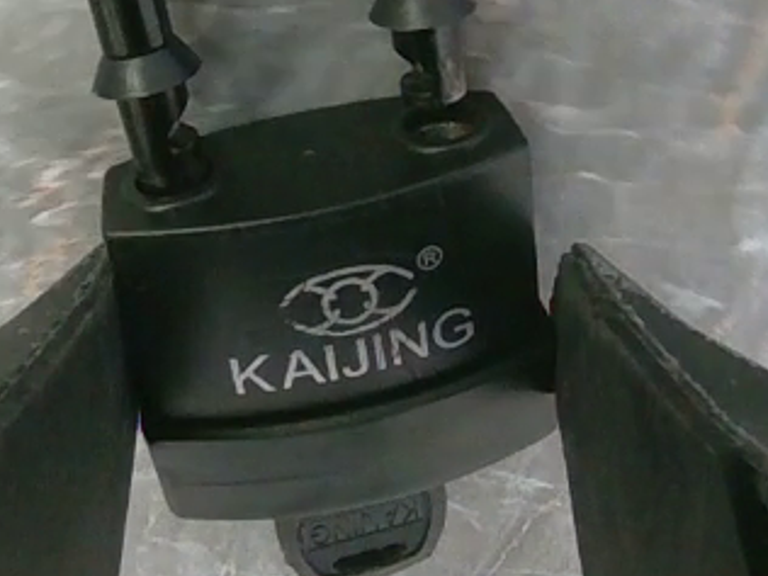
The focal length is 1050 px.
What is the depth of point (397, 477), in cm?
13.9
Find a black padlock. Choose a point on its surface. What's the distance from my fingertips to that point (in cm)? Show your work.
Where the fingertips would meet: at (353, 262), depth ≈ 15.0 cm
Black padlock: at (322, 232), depth ≈ 12.5 cm
Ahead = object depth - fingertip depth = 12.5 - 15.0 = -2.5 cm
Right of the fingertips ≈ -0.3 cm
Down from the fingertips ≈ -0.6 cm
Straight-line distance = √(ahead² + right² + down²) = √((-2.5)² + (-0.3)² + (-0.6)²) = 2.6 cm
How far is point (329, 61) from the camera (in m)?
0.139
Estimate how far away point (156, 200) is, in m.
0.127
